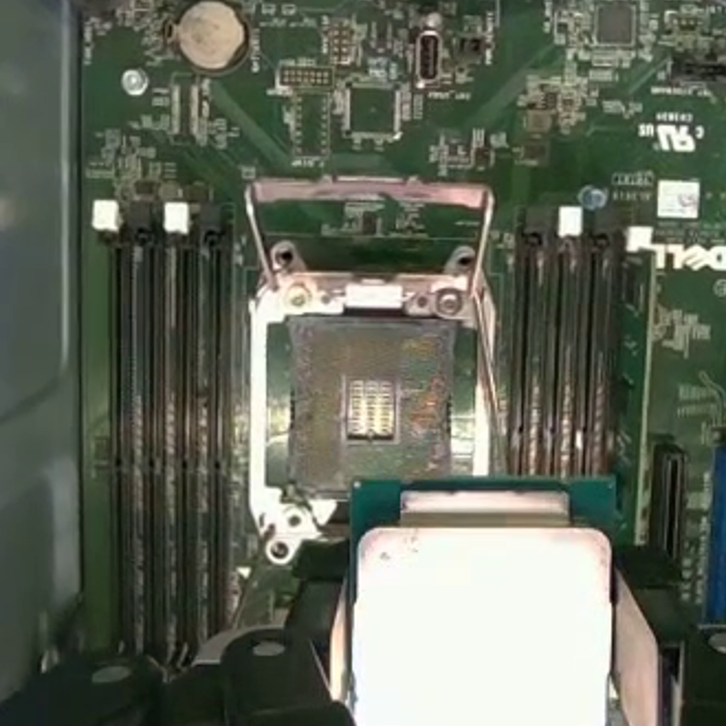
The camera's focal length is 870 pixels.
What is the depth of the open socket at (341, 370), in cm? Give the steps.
True size ≈ 7.6 cm
Edge pixels: (250, 371), (490, 369)
Size in pixels = sqrt((490 - 250)^2 + (371 - 369)^2) = 240 px
Depth = focal length * true size / size in pixels = 870 * 7.6 / 240 = 27.6 cm
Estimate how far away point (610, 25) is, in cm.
27.1
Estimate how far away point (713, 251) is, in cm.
27.9
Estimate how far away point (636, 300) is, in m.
0.25
